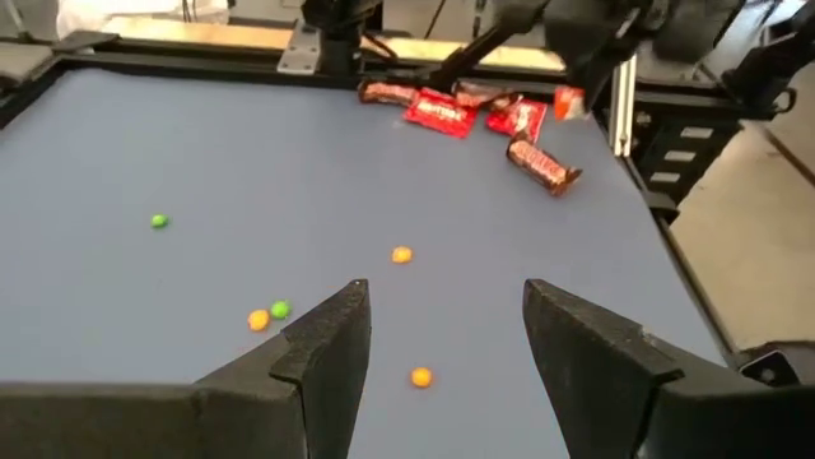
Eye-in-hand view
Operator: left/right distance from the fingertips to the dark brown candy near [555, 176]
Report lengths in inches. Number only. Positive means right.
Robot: 5.8
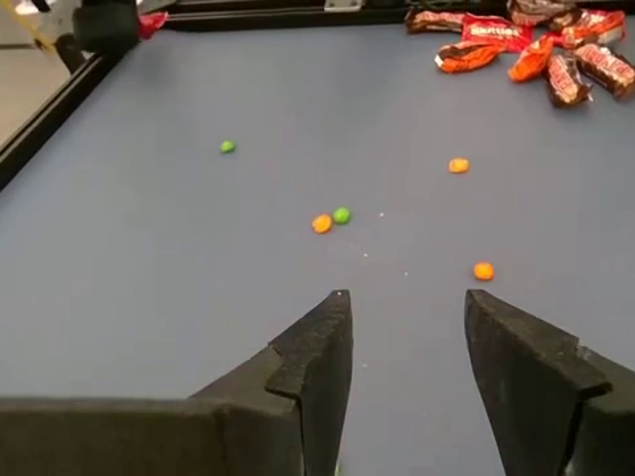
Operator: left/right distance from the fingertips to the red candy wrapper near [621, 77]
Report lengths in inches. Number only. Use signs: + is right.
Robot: 9.4
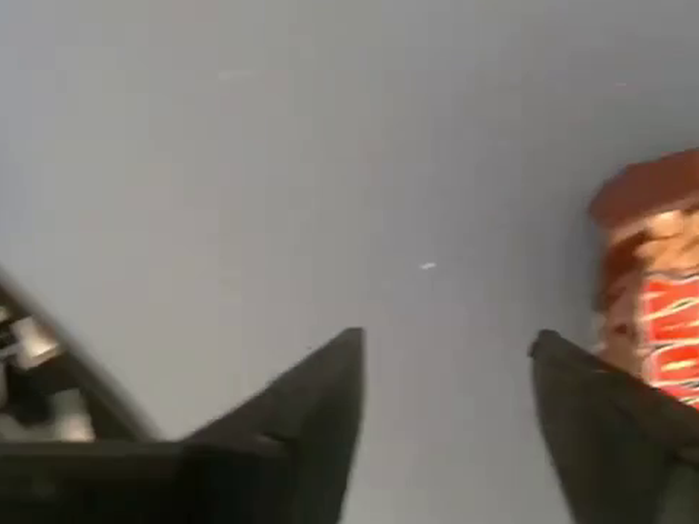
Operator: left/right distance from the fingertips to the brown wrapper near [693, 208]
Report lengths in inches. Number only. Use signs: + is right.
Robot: 1.9
